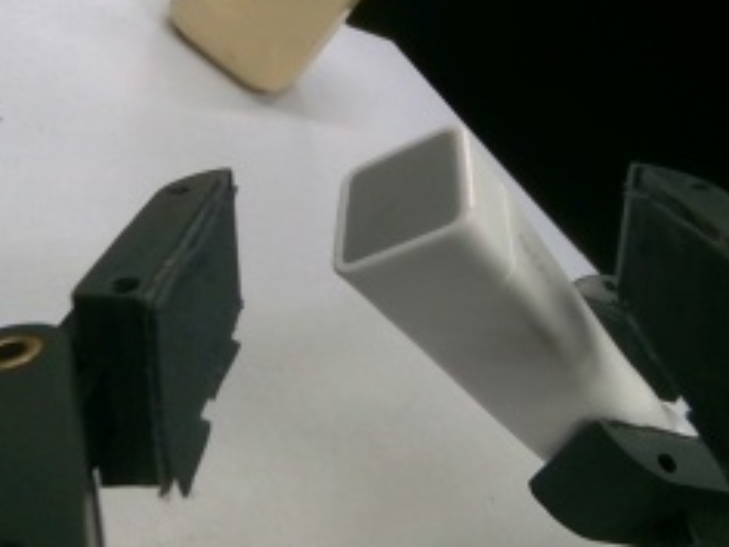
Q: How broad is the smooth white plastic tube @ (x=440, y=251)? I need it in centimeters. Round it.
A: 2 cm
Q: Could you estimate how far the smooth white plastic tube @ (x=440, y=251) is from the camera? I need it in centimeters. Round it.
A: 8 cm
